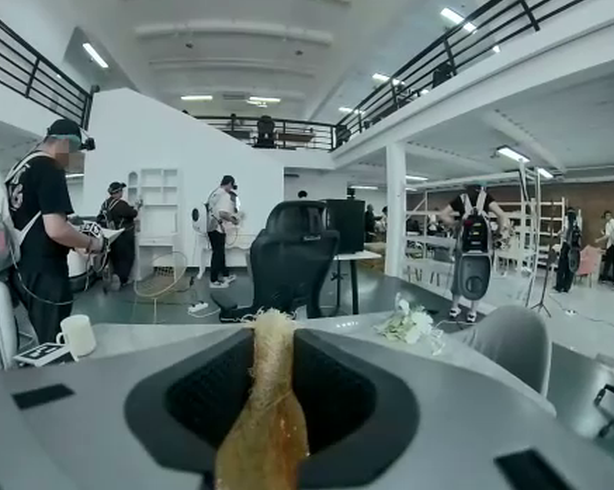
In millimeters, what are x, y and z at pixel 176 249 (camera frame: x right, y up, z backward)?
(-2029, -96, -2918)

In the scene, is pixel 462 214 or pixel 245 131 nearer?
pixel 462 214

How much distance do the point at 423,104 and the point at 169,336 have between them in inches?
138.78

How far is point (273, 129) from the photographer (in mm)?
4703

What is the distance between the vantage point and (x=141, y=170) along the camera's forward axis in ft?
8.581

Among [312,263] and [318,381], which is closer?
[318,381]

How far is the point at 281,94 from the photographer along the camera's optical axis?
18.558ft

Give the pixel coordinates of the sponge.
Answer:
(263, 434)

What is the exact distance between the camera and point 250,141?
4597 millimetres

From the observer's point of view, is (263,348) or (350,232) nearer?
(263,348)

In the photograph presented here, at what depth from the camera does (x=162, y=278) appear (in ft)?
8.978

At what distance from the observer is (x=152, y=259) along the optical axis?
2.868 meters

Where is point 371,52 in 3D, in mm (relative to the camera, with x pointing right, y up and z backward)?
(1625, 4269, -3649)

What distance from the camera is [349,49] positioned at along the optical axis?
378.3 cm

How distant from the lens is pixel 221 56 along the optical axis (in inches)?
154.71

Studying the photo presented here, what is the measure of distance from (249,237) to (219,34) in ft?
15.838

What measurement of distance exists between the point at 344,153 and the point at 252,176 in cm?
246.5

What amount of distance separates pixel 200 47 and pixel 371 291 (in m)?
6.479
